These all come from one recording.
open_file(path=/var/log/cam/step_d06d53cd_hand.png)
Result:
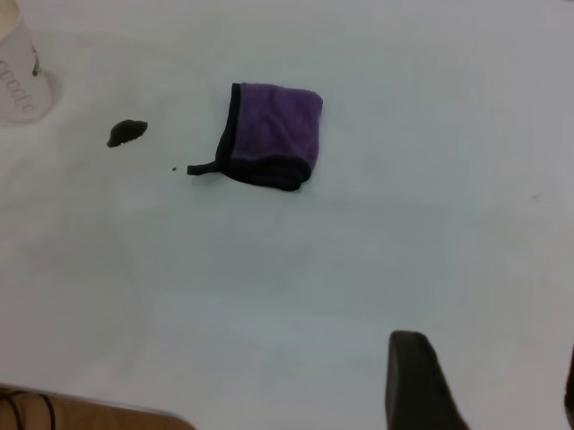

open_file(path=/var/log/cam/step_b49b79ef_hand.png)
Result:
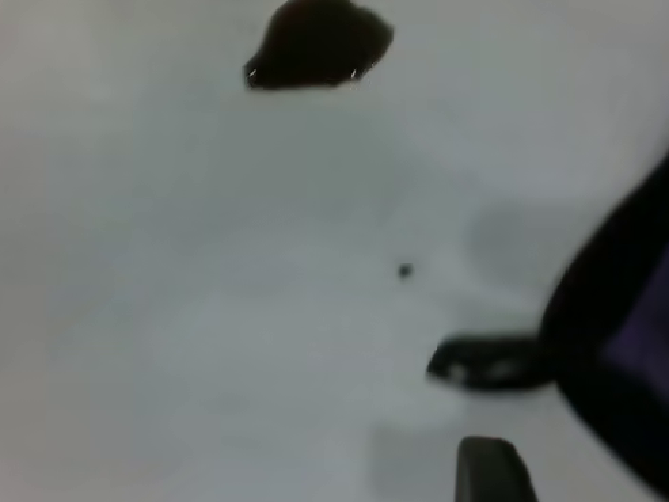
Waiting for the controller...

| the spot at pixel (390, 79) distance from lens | 27.5 centimetres |
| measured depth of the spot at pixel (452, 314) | 26.6 centimetres |
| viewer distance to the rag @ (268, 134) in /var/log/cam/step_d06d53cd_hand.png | 58.0 centimetres |
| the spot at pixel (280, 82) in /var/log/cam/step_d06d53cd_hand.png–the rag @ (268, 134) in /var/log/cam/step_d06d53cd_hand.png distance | 9.6 centimetres |
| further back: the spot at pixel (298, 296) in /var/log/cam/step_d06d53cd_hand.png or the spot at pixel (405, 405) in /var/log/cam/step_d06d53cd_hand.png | The spot at pixel (298, 296) in /var/log/cam/step_d06d53cd_hand.png |
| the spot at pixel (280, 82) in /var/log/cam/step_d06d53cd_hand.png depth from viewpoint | 64.4 centimetres |
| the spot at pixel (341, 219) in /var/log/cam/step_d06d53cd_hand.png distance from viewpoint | 54.7 centimetres |
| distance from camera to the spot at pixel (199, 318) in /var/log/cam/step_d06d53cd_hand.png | 49.8 centimetres |
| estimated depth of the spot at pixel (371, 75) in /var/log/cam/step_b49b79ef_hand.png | 27.6 centimetres |
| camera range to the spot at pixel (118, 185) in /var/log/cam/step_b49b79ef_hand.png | 28.7 centimetres |
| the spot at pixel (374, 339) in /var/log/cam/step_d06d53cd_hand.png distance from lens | 48.4 centimetres |
